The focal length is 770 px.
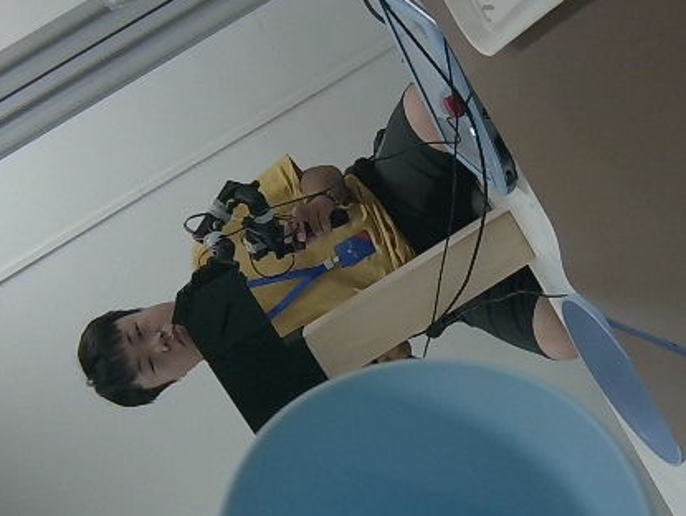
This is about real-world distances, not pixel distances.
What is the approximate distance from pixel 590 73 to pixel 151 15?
13.45 inches

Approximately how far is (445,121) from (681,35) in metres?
0.857

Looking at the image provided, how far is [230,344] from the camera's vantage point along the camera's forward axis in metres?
1.234

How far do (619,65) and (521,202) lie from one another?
0.782 metres

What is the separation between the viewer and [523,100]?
20.80 inches

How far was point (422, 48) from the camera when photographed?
1004 millimetres

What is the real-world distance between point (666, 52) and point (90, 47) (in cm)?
42.8

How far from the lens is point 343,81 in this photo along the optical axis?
250.5cm

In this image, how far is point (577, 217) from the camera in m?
0.558

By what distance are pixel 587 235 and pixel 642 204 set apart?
4.94 inches

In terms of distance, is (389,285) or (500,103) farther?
(389,285)

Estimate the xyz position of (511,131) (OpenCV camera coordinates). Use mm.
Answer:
(131, -98, 593)

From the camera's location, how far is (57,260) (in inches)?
99.01

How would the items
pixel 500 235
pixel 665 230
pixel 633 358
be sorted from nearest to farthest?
1. pixel 665 230
2. pixel 633 358
3. pixel 500 235

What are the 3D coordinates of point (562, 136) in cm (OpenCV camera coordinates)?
(14.3, -7.9, 49.5)

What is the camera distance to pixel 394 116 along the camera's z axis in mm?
1442

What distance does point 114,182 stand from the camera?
249.9 centimetres

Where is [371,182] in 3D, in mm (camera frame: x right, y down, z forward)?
(63, -166, 1699)

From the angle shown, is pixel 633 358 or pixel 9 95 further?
pixel 633 358

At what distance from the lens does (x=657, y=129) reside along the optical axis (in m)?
0.368

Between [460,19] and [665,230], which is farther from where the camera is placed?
[460,19]

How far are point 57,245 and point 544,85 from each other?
2.279m

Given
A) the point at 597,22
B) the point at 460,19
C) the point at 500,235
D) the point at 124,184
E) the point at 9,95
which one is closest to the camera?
the point at 597,22
